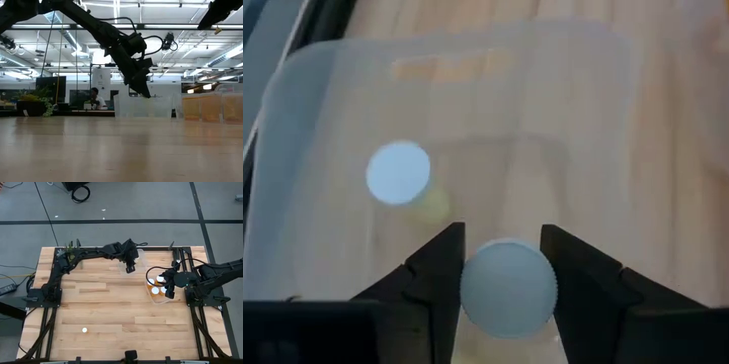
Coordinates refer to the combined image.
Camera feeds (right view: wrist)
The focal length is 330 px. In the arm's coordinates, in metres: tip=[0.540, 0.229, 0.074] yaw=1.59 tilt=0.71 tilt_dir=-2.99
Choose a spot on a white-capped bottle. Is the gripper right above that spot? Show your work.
White-capped bottle: at (506, 288)
Spot straight below the gripper: (509, 241)
Offset right in the image ~ 0.000 m
Offset up in the image ~ -0.017 m
Image right, in the arm's axes = (cos(yaw), sin(yaw)) = (cos(1.59), sin(1.59)) = (-0.019, 1.000)
Image up, in the arm's axes = (-sin(yaw), cos(yaw)) = (-1.000, -0.019)
Move = offset right * image right + offset up * image up = 0.000 * (-0.019, 1.000) + (-0.017) * (-1.000, -0.019) = (0.017, 0.000) m
Target = tip + move = (0.540, 0.229) + (0.017, 0.000) = (0.557, 0.229) m
Length of the move = sqrt(0.017**2 + 0.000**2) = 0.017 m
Lined up (within 0.02 m)? 0.017 < 0.02, so yes
